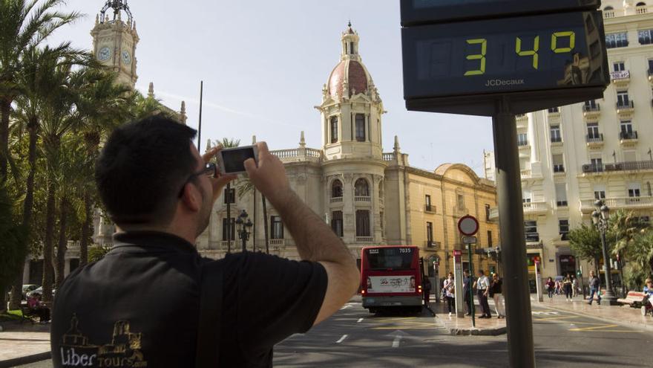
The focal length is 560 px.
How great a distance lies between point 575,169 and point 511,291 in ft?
152

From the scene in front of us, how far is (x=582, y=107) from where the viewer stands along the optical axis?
155 ft

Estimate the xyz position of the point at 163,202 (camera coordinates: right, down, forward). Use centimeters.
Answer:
(-50, 6, 172)

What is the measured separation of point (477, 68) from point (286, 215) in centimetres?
333

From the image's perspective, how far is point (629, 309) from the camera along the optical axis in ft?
74.1

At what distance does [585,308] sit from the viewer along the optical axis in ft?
78.9

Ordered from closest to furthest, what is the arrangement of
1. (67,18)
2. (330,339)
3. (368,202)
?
(330,339), (67,18), (368,202)

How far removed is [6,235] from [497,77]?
49.2 ft

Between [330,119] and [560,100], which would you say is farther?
[330,119]

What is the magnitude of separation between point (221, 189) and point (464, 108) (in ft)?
10.5

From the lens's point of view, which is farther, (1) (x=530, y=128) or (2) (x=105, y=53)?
(2) (x=105, y=53)

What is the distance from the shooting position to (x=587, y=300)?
1204 inches

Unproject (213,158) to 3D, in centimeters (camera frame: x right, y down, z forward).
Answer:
(-48, -11, 241)

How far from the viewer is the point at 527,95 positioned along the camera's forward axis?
15.4ft

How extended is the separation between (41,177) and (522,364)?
25014 millimetres

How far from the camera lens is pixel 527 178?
47.8 meters

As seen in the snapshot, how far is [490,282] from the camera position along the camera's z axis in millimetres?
19359

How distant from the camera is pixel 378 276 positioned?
23.0 metres

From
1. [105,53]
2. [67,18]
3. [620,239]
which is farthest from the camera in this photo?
[105,53]

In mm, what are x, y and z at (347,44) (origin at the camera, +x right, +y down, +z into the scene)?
(1946, -12838, 51844)

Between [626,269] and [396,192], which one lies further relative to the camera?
[396,192]

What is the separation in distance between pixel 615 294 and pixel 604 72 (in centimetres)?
2633

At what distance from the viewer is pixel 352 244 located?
47.2 m
